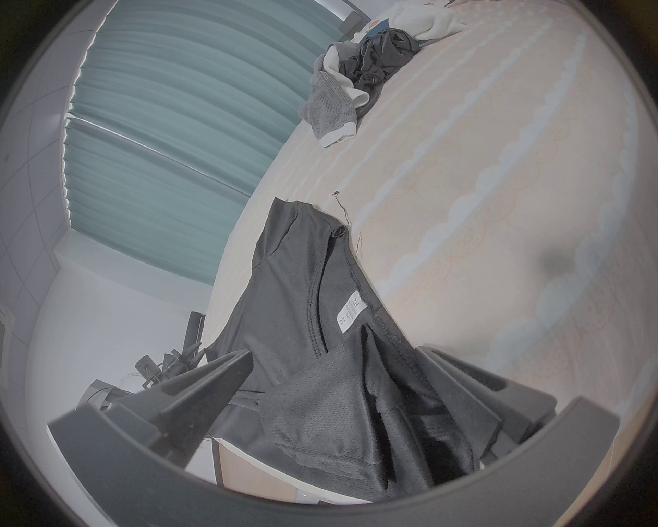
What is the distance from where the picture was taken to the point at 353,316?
13.4cm

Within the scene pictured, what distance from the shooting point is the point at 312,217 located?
0.235 meters

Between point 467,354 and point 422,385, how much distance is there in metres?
0.028

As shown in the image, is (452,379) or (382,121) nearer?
(452,379)

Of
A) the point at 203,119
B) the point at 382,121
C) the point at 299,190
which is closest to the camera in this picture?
the point at 382,121

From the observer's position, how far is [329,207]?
0.756 ft

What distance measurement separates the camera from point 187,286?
2.106 meters

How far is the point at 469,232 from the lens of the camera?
9.0cm

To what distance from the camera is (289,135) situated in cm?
128.0

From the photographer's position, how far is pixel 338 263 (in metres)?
0.176

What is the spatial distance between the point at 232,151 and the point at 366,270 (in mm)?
1725

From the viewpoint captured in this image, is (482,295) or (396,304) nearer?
(482,295)

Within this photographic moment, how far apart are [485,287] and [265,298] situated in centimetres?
28.3

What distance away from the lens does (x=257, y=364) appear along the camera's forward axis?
228 mm

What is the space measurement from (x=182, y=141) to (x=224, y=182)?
554 millimetres

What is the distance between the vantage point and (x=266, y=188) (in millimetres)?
761

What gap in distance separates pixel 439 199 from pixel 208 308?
1.290 meters

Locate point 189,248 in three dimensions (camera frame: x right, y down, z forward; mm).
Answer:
(-1755, -183, 1881)

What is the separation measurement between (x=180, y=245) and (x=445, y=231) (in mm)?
2570

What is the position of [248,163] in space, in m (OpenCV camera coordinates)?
(-0.715, -0.893, 1.382)

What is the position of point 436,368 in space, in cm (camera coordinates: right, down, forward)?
(4.9, 4.7, 6.6)

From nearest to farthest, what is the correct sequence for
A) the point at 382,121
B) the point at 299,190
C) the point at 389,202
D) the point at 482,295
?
the point at 482,295 → the point at 389,202 → the point at 382,121 → the point at 299,190
